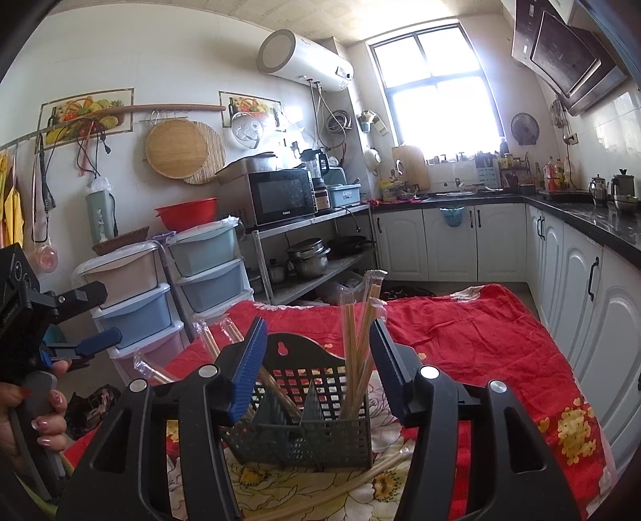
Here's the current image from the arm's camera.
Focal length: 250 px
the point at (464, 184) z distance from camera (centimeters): 187.4
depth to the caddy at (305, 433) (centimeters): 18.9
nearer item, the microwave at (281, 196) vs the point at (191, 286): point at (191, 286)
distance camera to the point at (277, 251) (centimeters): 167.1
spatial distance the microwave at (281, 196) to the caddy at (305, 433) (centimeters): 113.6
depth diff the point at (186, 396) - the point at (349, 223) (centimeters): -207.2
